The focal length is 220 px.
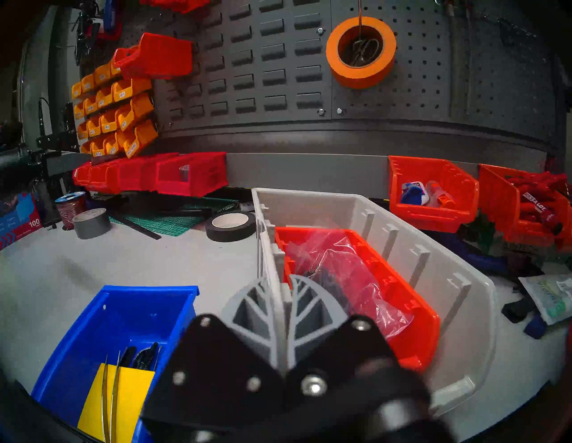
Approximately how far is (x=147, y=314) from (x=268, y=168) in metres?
0.36

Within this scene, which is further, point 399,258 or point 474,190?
point 474,190

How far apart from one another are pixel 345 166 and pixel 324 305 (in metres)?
0.37

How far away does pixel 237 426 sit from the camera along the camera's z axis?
3.9cm

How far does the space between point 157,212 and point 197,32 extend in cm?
47.8

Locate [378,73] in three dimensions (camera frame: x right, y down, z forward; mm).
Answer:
(152, -231, 310)

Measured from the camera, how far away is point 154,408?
4.1cm

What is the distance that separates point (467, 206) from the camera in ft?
0.77

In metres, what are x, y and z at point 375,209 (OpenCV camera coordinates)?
(0.092, -0.010, 0.212)

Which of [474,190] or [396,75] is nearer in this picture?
[474,190]

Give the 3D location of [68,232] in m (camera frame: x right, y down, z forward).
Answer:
(-0.591, 0.035, 0.504)

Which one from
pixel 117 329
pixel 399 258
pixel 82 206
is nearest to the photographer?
pixel 399 258

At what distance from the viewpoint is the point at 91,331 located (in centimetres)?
16.3

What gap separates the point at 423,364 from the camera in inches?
4.66

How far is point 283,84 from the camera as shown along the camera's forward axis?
0.43 meters

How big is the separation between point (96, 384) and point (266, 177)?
1.454 feet

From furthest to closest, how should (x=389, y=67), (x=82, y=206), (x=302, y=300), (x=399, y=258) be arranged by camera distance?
(x=82, y=206)
(x=389, y=67)
(x=399, y=258)
(x=302, y=300)

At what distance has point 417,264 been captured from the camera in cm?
14.9

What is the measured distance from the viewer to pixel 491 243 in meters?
0.31

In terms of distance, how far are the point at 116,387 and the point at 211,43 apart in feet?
2.04

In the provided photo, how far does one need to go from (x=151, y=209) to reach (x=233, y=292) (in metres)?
0.48

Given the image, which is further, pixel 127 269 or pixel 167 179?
pixel 167 179

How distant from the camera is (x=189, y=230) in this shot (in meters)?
0.49
